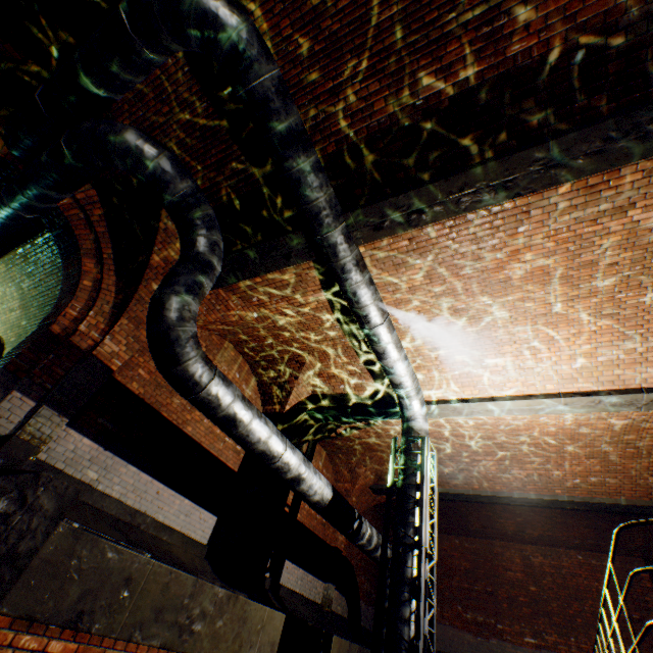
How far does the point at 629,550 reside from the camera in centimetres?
1125

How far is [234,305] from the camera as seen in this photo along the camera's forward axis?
712cm

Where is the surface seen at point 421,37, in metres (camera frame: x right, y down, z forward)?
(1.07, -3.25, 3.67)

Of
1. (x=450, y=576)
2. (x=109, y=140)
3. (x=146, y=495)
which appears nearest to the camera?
(x=109, y=140)

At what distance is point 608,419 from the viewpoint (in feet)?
23.3

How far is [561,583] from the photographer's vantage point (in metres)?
11.6

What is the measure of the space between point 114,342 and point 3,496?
3.41m

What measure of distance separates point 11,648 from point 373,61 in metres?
6.82

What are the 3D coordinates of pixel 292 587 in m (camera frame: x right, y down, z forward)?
(-0.96, 7.34, 9.19)

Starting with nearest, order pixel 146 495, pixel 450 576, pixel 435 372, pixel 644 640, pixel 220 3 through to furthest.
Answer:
pixel 220 3, pixel 146 495, pixel 435 372, pixel 644 640, pixel 450 576

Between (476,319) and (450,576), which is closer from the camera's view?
(476,319)

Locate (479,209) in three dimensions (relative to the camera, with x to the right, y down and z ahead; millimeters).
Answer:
(2051, -1571, 4391)

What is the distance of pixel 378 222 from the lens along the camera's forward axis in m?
4.86

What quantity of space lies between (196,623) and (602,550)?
47.2 ft

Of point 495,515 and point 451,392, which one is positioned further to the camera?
point 495,515

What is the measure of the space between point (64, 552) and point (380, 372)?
615 centimetres

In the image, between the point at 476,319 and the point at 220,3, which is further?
the point at 476,319

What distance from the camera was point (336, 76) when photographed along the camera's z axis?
4.11 metres

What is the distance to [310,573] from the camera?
1001 cm

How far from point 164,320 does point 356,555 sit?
12774 mm

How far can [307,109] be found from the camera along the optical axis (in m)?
4.42

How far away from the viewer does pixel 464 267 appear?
5465 millimetres

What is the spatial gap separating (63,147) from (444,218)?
5406 millimetres
